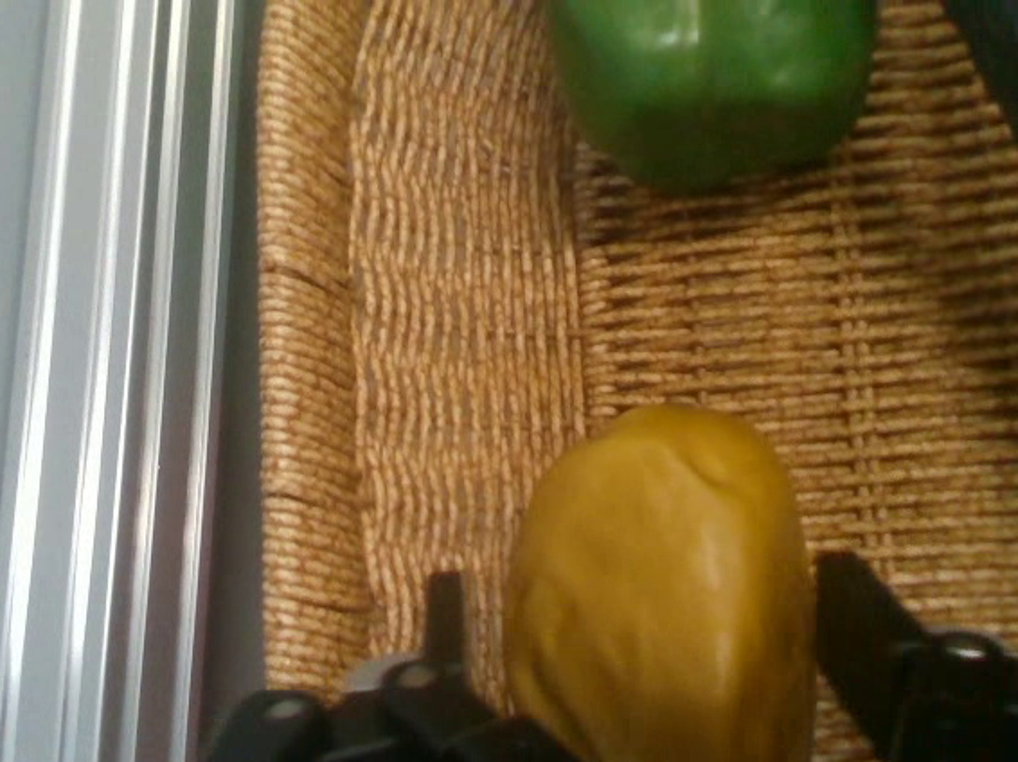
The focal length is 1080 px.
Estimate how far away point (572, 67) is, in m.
0.215
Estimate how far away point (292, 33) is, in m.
0.229
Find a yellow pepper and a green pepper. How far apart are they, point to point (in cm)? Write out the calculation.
Yellow pepper: at (662, 583), depth ≈ 18.7 cm
Green pepper: at (711, 76), depth ≈ 20.2 cm
Offset in the image plane ≈ 9.3 cm
Depth offset = 20.2 − 18.7 = 1.5 cm
Distance = √(offset in the image plane² + depth offset²) = √(9.3² + 1.5²) = 9.4 cm
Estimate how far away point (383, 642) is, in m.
0.223
